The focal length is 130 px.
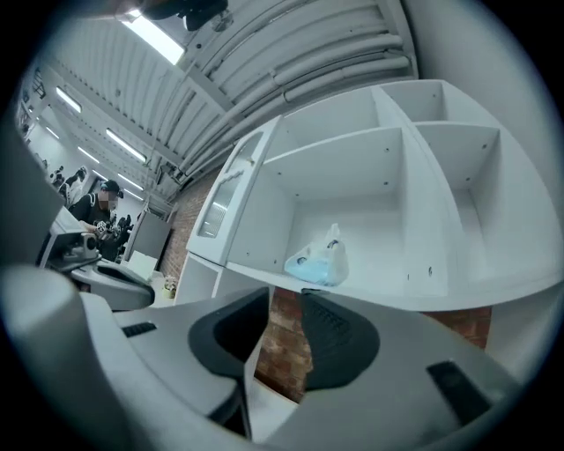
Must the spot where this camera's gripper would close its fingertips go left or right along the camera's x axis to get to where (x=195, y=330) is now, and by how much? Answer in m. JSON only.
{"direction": "left", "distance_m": 0.029}

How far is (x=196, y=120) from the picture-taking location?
4.837ft

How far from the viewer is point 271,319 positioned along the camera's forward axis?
1.581 feet

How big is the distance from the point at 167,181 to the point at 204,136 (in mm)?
2650

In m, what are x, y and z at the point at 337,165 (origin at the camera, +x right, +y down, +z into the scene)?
(0.148, -0.162, 0.334)

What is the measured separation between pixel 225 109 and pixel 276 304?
73.95 inches

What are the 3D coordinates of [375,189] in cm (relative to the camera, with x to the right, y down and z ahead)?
(30.0, -11.2, 37.5)

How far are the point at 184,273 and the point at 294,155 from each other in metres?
0.56

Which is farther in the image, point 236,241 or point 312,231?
point 312,231

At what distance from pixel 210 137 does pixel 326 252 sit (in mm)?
1861

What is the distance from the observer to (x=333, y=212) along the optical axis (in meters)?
0.46

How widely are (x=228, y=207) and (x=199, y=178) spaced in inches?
102.87

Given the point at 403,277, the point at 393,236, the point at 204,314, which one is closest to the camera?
the point at 204,314

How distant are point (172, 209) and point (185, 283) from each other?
2.83 m

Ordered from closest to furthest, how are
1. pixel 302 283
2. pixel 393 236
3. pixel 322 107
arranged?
1. pixel 302 283
2. pixel 393 236
3. pixel 322 107

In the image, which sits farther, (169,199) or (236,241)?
(169,199)

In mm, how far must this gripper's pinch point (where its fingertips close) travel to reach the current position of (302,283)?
91

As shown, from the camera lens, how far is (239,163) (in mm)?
510

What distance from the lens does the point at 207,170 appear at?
212.7cm

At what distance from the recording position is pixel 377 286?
0.30m

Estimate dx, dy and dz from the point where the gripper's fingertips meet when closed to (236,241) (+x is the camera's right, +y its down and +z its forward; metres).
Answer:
(-0.110, -0.009, 0.215)

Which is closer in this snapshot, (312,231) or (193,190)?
(312,231)

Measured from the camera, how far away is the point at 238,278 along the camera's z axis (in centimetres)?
32.0

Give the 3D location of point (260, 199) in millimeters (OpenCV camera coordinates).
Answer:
(-69, -74, 394)

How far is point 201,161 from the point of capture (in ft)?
5.74

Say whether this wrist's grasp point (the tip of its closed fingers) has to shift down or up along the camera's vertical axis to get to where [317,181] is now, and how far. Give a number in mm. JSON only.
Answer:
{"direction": "up", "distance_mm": 192}

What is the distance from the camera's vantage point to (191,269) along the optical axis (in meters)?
0.44
